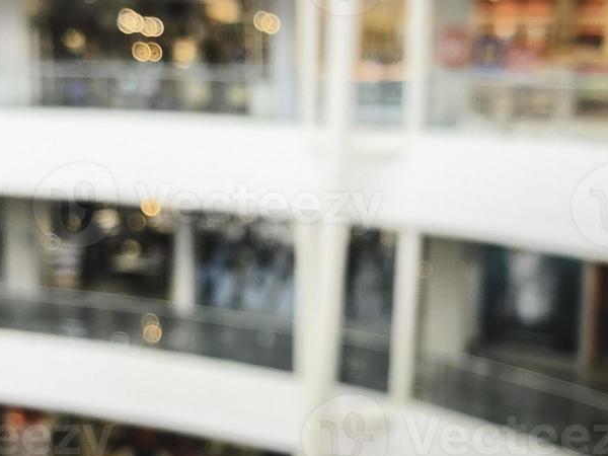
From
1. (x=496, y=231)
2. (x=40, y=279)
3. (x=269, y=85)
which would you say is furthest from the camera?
(x=40, y=279)

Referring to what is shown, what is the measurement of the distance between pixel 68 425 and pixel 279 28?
19.4 ft

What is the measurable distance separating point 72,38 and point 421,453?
760cm

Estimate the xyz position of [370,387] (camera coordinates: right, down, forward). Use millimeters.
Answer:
(655, 1570, 10050)

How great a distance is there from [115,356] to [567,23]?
308 inches

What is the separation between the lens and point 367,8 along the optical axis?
13430 millimetres

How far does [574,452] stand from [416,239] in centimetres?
237

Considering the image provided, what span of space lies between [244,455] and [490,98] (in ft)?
20.1

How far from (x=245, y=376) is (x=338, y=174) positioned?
2.52m

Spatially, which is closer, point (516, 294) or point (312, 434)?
point (312, 434)

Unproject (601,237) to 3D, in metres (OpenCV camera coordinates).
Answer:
(2.35, 0.08, 8.04)

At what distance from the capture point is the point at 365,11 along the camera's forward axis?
13806mm

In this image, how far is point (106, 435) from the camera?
13874mm

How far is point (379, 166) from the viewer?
31.4 ft

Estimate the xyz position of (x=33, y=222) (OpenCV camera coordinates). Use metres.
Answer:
(-3.47, -0.07, 13.28)

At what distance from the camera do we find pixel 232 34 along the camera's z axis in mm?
13452

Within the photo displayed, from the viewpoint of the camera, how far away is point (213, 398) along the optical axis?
1049 cm

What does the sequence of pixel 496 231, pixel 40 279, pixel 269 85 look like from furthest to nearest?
pixel 40 279 → pixel 269 85 → pixel 496 231

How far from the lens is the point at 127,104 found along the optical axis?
11.0 metres

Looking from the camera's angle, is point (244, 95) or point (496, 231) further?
point (244, 95)

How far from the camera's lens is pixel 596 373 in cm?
1152

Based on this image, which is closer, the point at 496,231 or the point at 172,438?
the point at 496,231

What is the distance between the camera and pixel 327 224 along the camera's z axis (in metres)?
9.22
